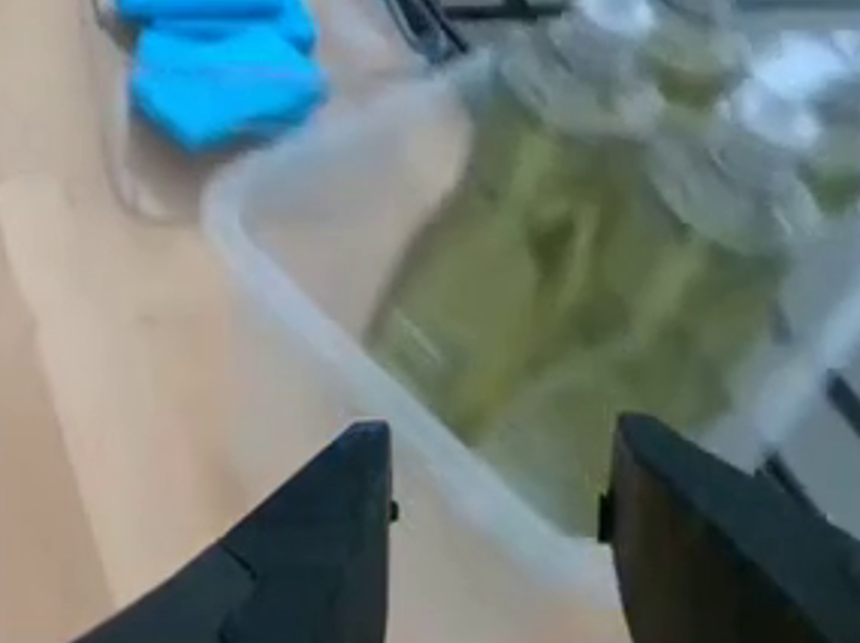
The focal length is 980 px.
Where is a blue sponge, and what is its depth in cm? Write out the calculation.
Location: (221, 89)
Opposite edges: (131, 91), (324, 86)
Size in the image = sqrt((324 - 131)^2 + (91 - 86)^2) = 193 px
True size: about 11.4 cm
Distance from the camera = focal length * true size / size in the image = 980 * 11.4 / 193 = 57.9 cm
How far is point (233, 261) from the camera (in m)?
0.308
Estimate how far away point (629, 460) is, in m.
0.097
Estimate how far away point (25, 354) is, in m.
0.437
